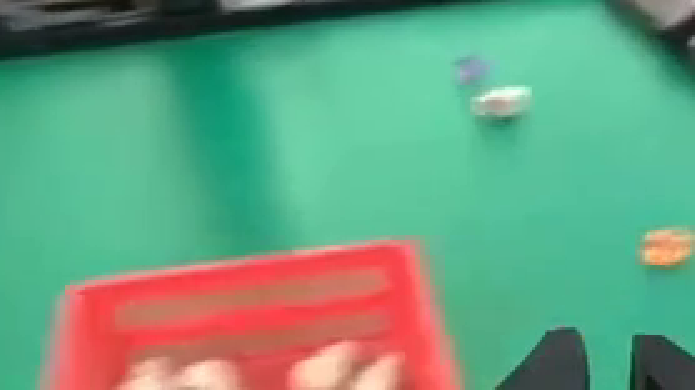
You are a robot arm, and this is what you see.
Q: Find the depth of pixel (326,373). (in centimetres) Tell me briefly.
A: Pixel (326,373) has a depth from the camera of 38.5 centimetres.
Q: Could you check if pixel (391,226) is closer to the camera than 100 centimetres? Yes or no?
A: yes
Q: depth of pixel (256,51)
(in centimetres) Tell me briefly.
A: The distance between the lens and pixel (256,51) is 69.8 centimetres.
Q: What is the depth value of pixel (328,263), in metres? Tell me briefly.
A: In this image, the depth of pixel (328,263) is roughly 0.393 metres.
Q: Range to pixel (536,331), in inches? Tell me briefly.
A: Relative to the camera, pixel (536,331) sits at a depth of 16.4 inches.
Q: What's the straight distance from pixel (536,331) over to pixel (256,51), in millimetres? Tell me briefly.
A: The estimated distance from pixel (256,51) to pixel (536,331) is 378 millimetres.
